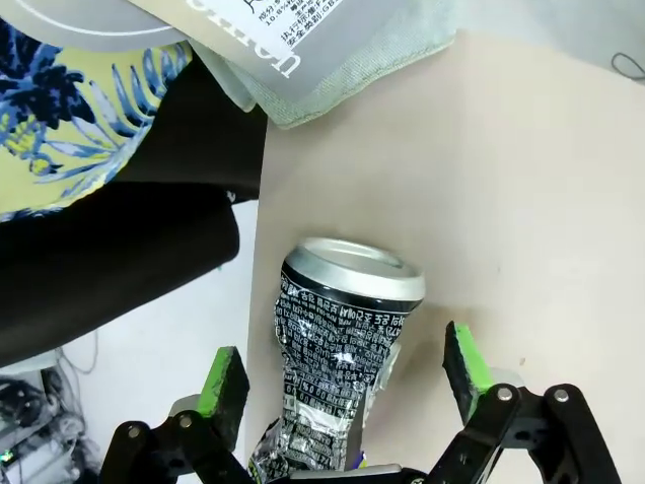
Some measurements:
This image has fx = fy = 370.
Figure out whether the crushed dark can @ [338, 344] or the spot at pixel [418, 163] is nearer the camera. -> The crushed dark can @ [338, 344].
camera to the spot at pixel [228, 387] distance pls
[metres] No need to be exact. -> 0.11 metres.
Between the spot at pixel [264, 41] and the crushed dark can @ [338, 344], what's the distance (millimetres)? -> 92 millimetres.
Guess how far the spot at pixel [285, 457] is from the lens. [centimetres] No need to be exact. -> 13 centimetres.
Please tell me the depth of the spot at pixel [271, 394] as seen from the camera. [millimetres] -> 169 millimetres.
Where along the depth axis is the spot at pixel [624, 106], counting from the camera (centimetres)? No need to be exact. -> 13 centimetres.
